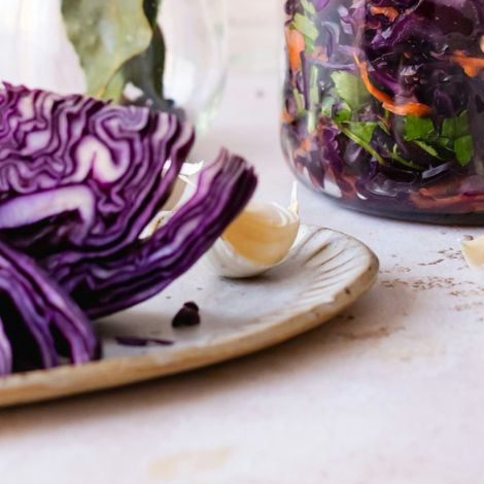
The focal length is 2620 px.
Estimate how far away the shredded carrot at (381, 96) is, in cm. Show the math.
Opposite edges: (358, 64), (428, 114)
Physical span ≈ 2.4 cm
Span in the image = √((428 - 358)² + (114 - 64)²) = 86 px
Distance from the camera = focal length · physical span / span in the image = 2620 · 2.4 / 86 = 73.1 cm
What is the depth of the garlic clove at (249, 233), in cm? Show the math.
Opposite edges: (295, 197), (224, 278)
Physical span ≈ 2.8 cm
Span in the image = √((295 - 224)² + (278 - 197)²) = 108 px
Distance from the camera = focal length · physical span / span in the image = 2620 · 2.8 / 108 = 67.9 cm
